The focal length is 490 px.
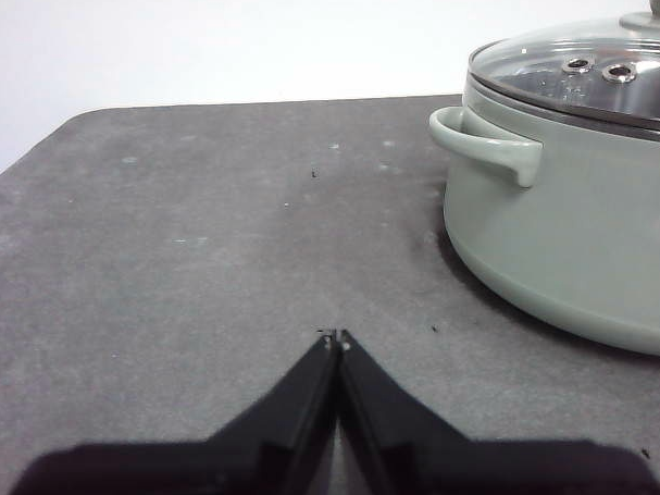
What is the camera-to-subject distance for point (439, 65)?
759 millimetres

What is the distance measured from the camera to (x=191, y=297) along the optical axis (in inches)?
13.58

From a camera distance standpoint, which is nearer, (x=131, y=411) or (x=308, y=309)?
(x=131, y=411)

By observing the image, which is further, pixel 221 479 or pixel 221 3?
pixel 221 3

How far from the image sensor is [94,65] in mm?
718

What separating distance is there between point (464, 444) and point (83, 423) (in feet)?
0.838

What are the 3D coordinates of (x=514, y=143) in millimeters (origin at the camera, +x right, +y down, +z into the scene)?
(94, -53, 249)

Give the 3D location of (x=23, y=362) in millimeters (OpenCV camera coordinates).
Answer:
(-182, 68, 297)

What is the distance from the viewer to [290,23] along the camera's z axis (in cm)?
71.1

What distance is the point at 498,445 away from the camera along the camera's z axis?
5.7 centimetres

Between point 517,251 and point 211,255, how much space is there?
23.0 cm

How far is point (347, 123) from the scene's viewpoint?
2.165 feet

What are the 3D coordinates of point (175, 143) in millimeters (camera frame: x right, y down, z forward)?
(-192, -130, 618)

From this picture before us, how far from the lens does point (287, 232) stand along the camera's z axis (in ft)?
1.379

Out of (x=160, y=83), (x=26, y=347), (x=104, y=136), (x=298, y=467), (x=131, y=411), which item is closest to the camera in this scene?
(x=298, y=467)

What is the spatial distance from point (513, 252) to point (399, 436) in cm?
22.6

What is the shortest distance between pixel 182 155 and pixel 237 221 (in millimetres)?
191

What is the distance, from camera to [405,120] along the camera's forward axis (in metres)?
0.658

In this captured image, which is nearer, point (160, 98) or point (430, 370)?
point (430, 370)

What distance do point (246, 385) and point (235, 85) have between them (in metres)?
0.580

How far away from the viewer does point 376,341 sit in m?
0.302

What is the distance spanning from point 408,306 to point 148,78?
23.24 inches

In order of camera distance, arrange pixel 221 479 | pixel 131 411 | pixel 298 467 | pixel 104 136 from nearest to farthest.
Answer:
pixel 221 479
pixel 298 467
pixel 131 411
pixel 104 136
